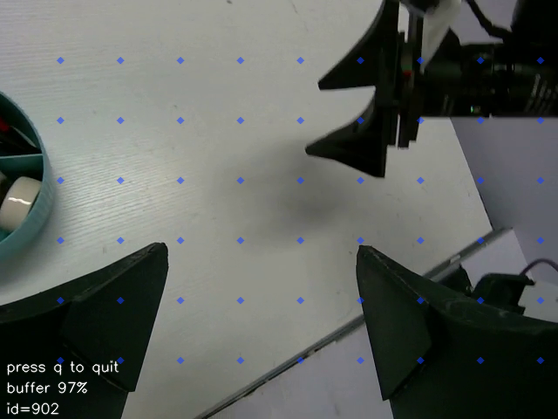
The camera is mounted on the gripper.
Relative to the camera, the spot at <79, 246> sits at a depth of 13.6 inches.
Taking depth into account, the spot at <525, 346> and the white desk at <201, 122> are 16.5 inches apart.
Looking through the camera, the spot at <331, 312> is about 18.3 inches away.
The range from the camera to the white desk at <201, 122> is 16.8 inches.
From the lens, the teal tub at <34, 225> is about 11.6 inches away.
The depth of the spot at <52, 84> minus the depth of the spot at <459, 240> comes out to -9.9 inches.
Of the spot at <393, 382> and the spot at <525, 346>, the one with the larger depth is the spot at <393, 382>.
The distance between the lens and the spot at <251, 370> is 15.8 inches.
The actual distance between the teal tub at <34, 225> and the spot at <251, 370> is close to 10.8 inches.
